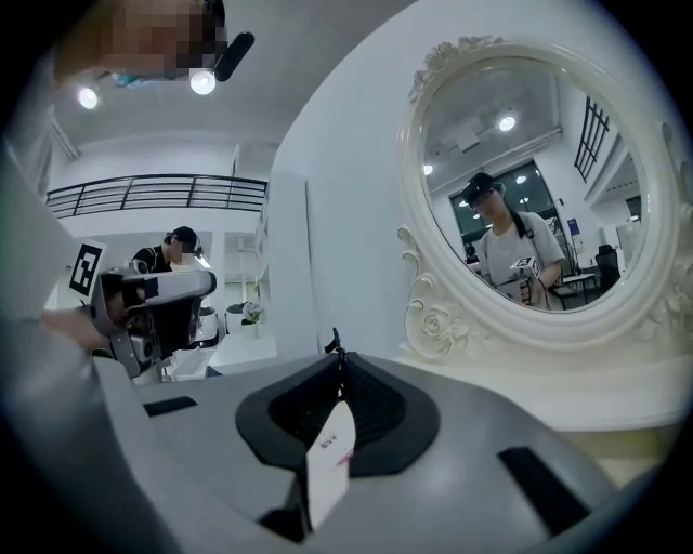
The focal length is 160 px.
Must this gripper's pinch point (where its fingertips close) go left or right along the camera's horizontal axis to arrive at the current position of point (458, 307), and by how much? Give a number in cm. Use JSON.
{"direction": "right", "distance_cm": 21.6}

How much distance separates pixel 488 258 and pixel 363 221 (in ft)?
1.324

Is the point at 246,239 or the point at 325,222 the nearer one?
the point at 325,222

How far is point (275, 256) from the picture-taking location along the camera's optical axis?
86.4cm

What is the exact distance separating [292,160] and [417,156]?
1.592m

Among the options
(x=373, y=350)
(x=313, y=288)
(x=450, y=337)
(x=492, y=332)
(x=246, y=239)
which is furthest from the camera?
(x=246, y=239)

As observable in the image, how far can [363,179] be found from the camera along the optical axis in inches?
21.76

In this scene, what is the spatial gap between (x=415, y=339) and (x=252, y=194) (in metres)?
4.056

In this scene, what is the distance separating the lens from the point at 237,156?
3280mm

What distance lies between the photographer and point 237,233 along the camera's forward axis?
2660 millimetres

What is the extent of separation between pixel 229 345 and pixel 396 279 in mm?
1226

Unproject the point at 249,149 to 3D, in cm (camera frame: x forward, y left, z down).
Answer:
(339.8, 265.7, -333.6)

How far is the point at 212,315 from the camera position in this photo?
1674 mm

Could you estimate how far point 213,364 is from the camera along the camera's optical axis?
616 millimetres

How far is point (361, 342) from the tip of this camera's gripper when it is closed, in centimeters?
52.4

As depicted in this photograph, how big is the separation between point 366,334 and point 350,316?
109 mm

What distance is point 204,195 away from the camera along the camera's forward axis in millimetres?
2508

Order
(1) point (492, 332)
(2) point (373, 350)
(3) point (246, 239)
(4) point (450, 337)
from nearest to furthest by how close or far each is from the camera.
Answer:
(1) point (492, 332), (4) point (450, 337), (2) point (373, 350), (3) point (246, 239)

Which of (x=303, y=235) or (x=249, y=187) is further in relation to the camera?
(x=249, y=187)

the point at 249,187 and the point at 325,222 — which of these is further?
the point at 249,187

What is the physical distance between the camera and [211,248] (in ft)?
7.652

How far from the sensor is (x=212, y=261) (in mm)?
2309

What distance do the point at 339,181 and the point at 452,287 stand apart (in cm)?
65.7

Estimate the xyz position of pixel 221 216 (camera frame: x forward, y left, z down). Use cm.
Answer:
(251.5, 235.7, -104.9)

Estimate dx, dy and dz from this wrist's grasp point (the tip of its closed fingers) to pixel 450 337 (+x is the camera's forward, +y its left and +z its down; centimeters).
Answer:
(17.6, -21.2, 7.5)

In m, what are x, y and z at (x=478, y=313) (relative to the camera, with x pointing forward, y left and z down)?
(0.237, -0.226, 0.070)

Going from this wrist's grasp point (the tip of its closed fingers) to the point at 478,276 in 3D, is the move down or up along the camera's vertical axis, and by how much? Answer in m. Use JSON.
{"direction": "up", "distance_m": 0.047}
